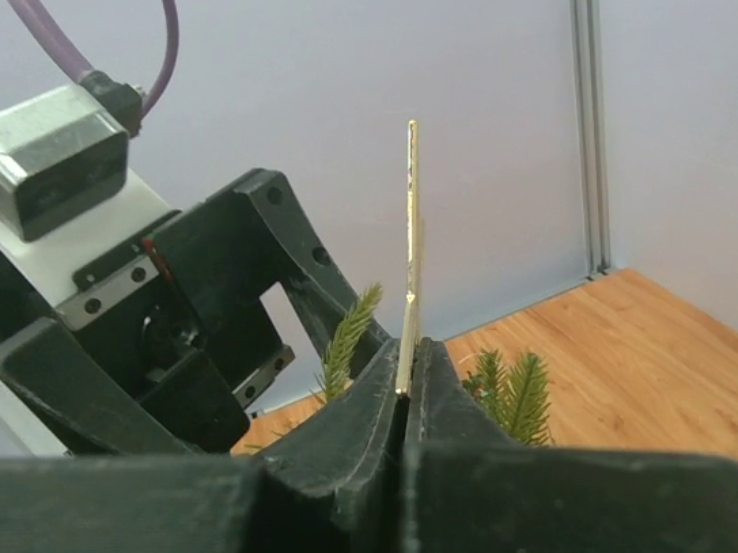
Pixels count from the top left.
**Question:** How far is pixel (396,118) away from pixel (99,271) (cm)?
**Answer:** 66.8 cm

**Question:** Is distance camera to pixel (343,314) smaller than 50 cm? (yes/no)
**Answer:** yes

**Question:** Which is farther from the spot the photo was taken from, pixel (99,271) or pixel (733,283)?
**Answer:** pixel (733,283)

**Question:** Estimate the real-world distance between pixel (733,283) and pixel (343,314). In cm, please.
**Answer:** 70.8 cm

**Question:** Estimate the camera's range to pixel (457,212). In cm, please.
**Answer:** 92.7 cm

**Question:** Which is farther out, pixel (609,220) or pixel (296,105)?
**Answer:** pixel (609,220)

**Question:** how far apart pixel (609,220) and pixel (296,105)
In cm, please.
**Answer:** 56.3 cm

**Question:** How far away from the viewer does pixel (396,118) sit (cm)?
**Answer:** 84.0 cm

